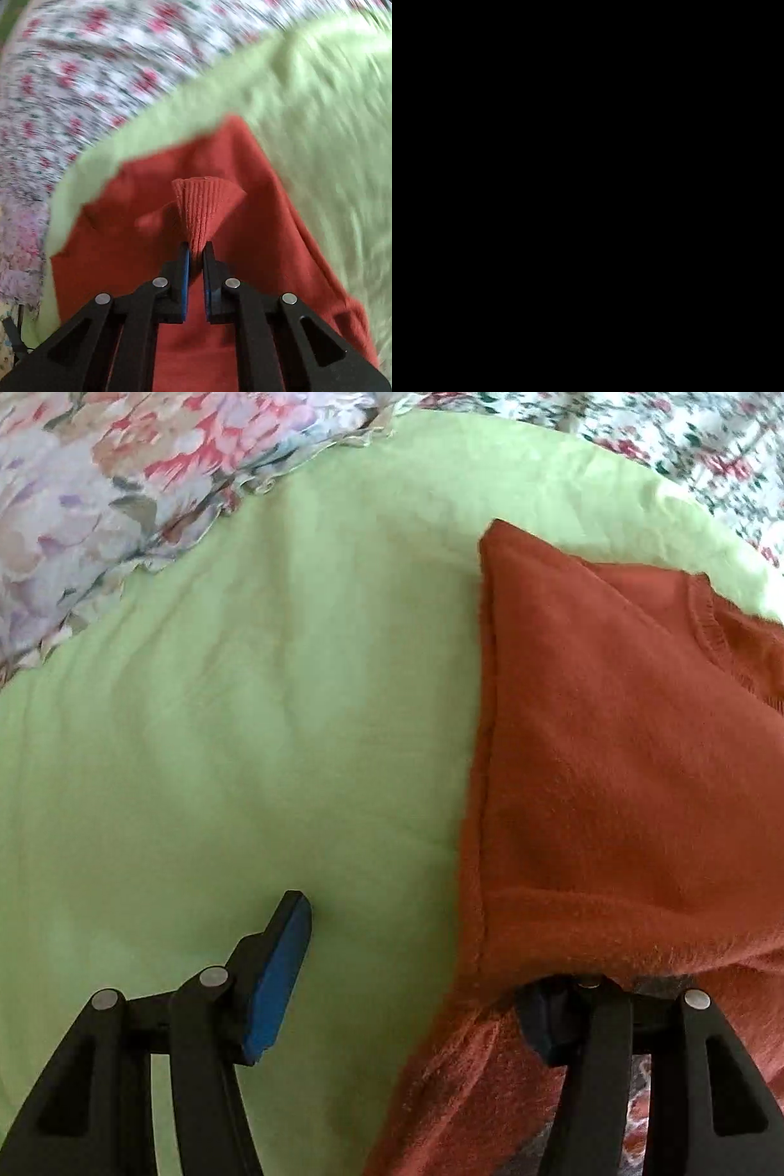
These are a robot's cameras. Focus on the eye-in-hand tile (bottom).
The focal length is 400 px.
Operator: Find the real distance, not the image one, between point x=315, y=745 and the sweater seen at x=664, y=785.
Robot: Roughly 12.9 centimetres in a straight line.
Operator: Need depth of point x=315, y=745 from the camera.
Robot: About 14.1 centimetres.
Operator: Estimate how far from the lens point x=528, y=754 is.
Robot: Point x=528, y=754 sits about 12.3 centimetres away.
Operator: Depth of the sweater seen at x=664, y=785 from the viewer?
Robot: Depth: 12.0 centimetres.
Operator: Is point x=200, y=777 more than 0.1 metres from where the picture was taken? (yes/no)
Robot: Yes
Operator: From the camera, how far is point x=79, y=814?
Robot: It's about 12.7 centimetres away.
